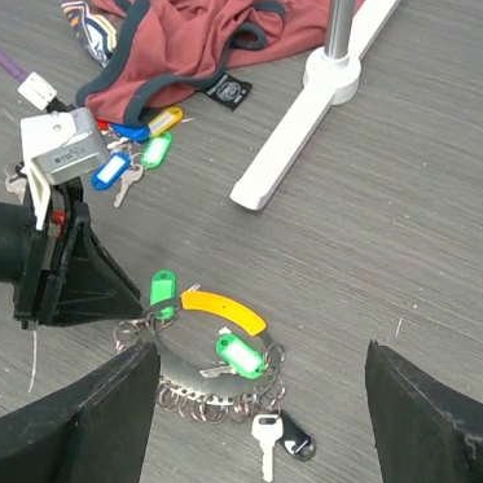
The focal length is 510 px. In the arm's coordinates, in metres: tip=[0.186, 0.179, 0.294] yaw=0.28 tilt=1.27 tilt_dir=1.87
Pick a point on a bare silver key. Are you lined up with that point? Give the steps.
Bare silver key: at (267, 425)
Spot straight below the gripper: (285, 453)
Offset right in the picture ≈ -0.014 m
Offset up in the picture ≈ 0.022 m
Picture right, in the arm's axes = (cos(yaw), sin(yaw)) = (cos(0.28), sin(0.28)) = (0.961, 0.276)
Picture up, in the arm's axes = (-sin(yaw), cos(yaw)) = (-0.276, 0.961)
Move = offset right × picture right + offset up × picture up = -0.014 × (0.961, 0.276) + 0.022 × (-0.276, 0.961) = (-0.020, 0.017) m
Goal = tip + move = (0.186, 0.179) + (-0.020, 0.017) = (0.166, 0.196) m
Length of the move = √((-0.020)² + 0.017²) = 0.026 m
Lined up (within 0.02 m)? 0.026 ≥ 0.02, so no
